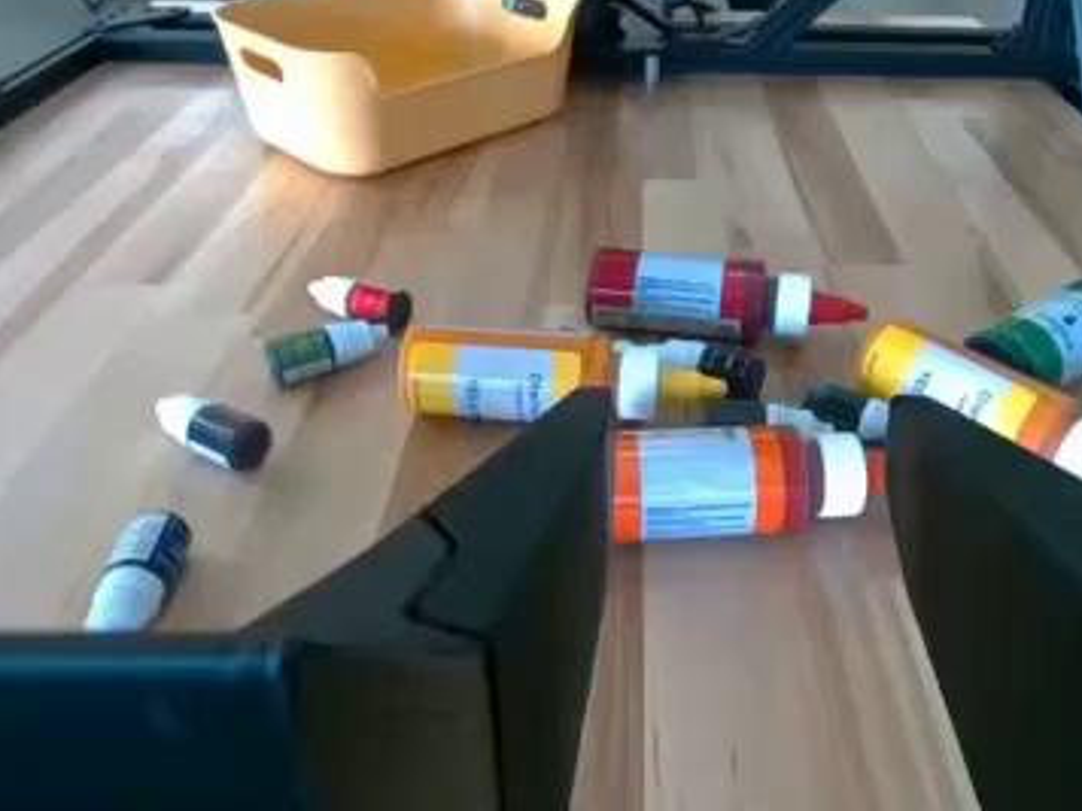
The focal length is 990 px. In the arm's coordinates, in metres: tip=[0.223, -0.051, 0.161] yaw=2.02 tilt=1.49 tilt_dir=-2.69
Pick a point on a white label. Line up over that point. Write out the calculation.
White label: pixel (715, 481)
Going straight down, the gripper lands: below the picture
Offset right in the picture ≈ 0.007 m
Offset up in the picture ≈ 0.161 m
Picture right, in the arm's axes = (cos(yaw), sin(yaw)) = (cos(2.02), sin(2.02)) = (-0.434, 0.901)
Picture up, in the arm's axes = (-sin(yaw), cos(yaw)) = (-0.901, -0.434)
Move = offset right × picture right + offset up × picture up = 0.007 × (-0.434, 0.901) + 0.161 × (-0.901, -0.434) = (-0.148, -0.064) m
Goal = tip + move = (0.223, -0.051) + (-0.148, -0.064) = (0.075, -0.115) m
Length of the move = √((-0.148)² + (-0.064)²) = 0.161 m
Lined up before the move (within 0.02 m)? 0.161 ≥ 0.02, so no
